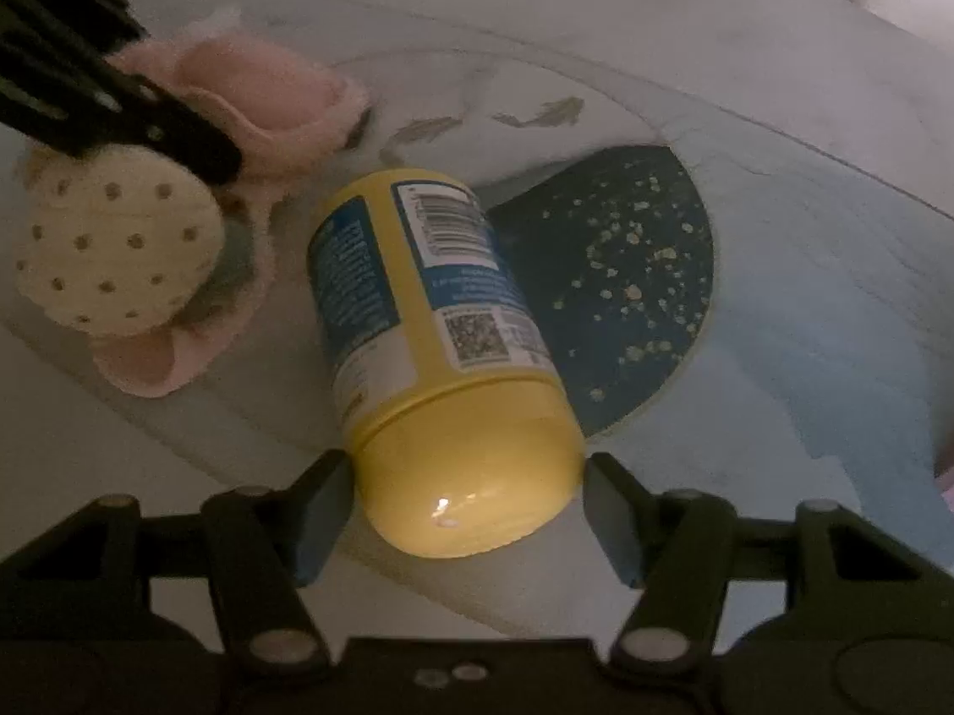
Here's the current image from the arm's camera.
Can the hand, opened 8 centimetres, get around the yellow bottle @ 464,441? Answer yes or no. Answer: Yes
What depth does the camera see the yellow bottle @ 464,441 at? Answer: Around 0.132 metres
